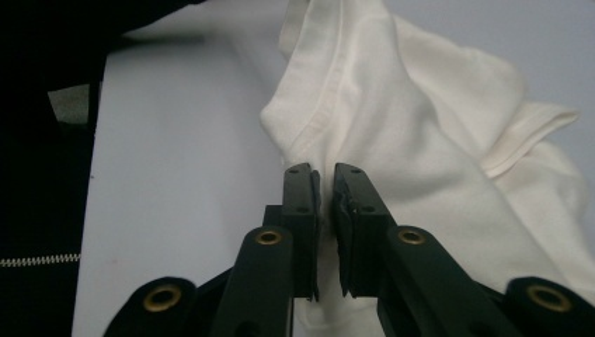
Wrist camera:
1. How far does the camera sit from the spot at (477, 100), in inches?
7.0
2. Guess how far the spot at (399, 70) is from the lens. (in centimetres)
14.5
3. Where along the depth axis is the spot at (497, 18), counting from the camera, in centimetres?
30.5
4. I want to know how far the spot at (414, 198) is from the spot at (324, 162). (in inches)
1.8
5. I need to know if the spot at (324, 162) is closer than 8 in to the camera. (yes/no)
yes
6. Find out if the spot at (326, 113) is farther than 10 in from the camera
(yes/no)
no
